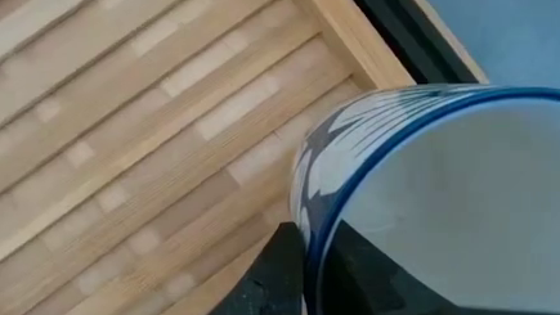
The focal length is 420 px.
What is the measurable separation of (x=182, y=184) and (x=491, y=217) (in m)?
0.130

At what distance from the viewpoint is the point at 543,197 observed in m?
0.128

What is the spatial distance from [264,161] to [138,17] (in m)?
0.092

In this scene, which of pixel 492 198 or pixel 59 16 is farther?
pixel 59 16

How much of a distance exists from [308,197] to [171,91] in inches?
4.52

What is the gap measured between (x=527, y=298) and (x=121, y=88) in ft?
0.602

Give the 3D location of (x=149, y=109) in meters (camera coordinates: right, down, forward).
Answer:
(-0.062, -0.023, 0.200)

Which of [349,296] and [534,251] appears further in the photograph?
[534,251]

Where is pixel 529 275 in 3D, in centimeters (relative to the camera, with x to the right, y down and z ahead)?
(7.7, 3.7, 12.9)

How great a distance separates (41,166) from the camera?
7.57 inches

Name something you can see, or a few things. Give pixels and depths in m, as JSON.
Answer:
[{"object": "blue-patterned white mug", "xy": [469, 228], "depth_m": 0.144}]

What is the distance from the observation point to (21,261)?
18.8 centimetres

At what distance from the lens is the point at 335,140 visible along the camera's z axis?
0.411 feet

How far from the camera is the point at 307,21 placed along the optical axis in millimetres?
206

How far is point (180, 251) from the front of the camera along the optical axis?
0.195m

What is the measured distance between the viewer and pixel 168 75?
0.661 ft

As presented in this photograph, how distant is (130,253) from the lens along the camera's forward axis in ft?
0.634

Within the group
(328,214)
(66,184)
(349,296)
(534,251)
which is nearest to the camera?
(349,296)
